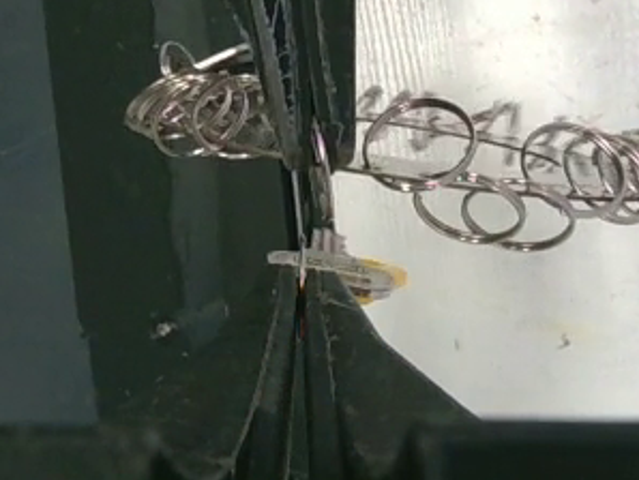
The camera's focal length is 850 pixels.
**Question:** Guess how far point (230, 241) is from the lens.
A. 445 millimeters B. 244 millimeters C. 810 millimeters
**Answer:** A

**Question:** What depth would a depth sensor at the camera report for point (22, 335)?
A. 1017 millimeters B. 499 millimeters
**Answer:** B

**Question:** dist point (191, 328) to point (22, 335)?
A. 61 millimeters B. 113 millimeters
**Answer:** B

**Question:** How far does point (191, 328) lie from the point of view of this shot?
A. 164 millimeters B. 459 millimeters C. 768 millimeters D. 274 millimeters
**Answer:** B

